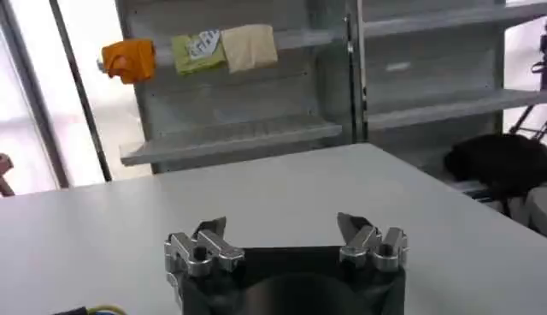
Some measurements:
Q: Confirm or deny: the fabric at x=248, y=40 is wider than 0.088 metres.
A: yes
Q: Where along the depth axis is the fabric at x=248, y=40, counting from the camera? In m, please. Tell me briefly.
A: The distance between the lens and the fabric at x=248, y=40 is 1.058 metres.
